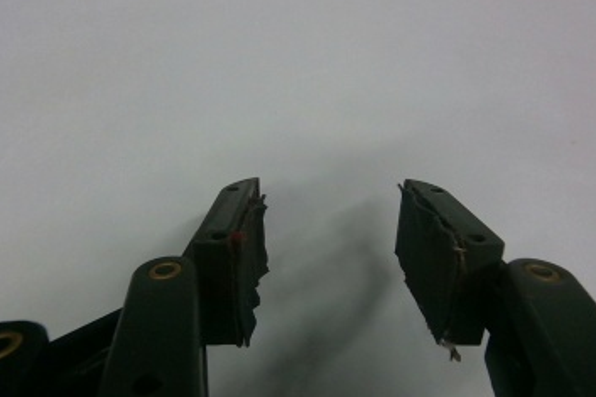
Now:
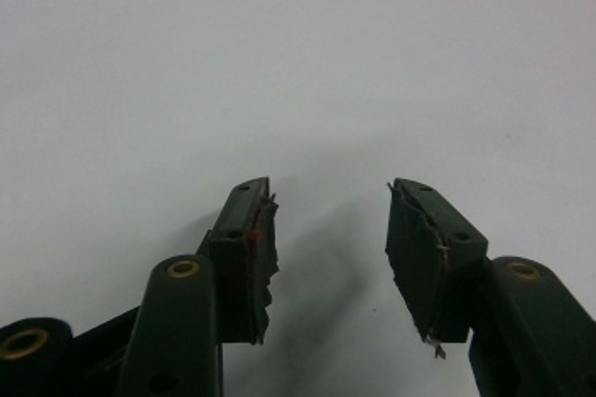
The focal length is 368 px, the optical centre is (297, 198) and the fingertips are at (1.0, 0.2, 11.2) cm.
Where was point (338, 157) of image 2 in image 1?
[356, 159]
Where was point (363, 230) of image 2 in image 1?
[379, 232]
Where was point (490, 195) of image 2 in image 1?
[526, 200]
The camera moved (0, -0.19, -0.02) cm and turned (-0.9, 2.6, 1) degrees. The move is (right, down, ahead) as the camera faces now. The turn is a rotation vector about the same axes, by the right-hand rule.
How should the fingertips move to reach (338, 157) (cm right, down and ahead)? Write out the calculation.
Same point in image 1: (356, 159)
Lens distortion: small
Without the rotation = (356, 159) rotated by (0.9, -2.6, -1) degrees = (338, 153)
Shift in y = 153 − 157 = -4 px, too small to triangulate
Estimated depth ≈ 13.8 cm
Right of the camera = (x − centre x) × depth / focal length = (338 − 297) × 13.8 / 368 = 1.5 cm
Down from the camera = (y − centre y) × depth / focal length = (157 − 198) × 13.8 / 368 = -1.5 cm
Offset = (right, down, depth) − fingertips = (1.5, -1.5, 13.8) − (1.0, 0.2, 11.2) = (0.5, -1.7, 2.6) cm
Between the fingers? no
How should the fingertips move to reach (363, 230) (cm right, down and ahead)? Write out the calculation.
Same point in image 1: (379, 232)
Lens distortion: small
Without the rotation = (379, 232) rotated by (0.9, -2.6, -1) degrees = (362, 225)
Shift in y = 225 − 230 = -5 px, too small to triangulate
Estimated depth ≈ 12.5 cm
Right of the camera = (x − centre x) × depth / focal length = (363 − 297) × 12.5 / 368 = 2.2 cm
Down from the camera = (y − centre y) × depth / focal length = (230 − 198) × 12.5 / 368 = 1.1 cm
Offset = (right, down, depth) − fingertips = (2.2, 1.1, 12.5) − (1.0, 0.2, 11.2) = (1.2, 0.9, 1.3) cm
Between the fingers? maybe
